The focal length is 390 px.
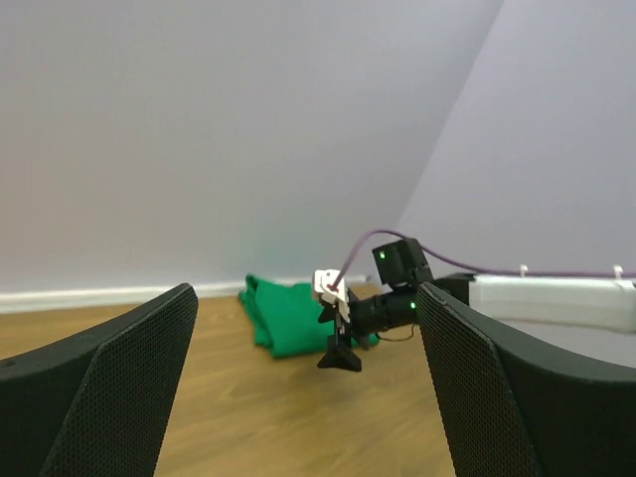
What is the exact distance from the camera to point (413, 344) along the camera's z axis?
893 mm

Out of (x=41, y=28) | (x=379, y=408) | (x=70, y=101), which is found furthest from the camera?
(x=379, y=408)

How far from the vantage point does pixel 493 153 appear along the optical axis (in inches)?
34.90

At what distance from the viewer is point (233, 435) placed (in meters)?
0.52

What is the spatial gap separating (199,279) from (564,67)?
0.85 metres

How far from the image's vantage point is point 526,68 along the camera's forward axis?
82.9cm

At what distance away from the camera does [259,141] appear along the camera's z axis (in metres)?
0.71

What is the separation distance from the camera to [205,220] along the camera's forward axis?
733mm

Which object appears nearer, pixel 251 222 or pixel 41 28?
pixel 41 28

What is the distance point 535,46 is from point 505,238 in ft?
1.35

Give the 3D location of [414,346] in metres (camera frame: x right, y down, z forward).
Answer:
(0.214, 0.233, 0.886)

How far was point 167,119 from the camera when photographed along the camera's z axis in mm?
600

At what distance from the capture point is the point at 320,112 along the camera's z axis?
0.75 metres

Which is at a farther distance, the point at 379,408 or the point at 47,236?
the point at 379,408

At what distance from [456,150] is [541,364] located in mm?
967

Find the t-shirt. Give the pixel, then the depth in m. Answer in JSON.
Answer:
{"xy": [288, 313], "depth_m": 0.787}

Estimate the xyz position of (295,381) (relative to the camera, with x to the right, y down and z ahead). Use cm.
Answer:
(-4.3, 23.0, 65.3)

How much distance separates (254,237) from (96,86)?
15.55 inches
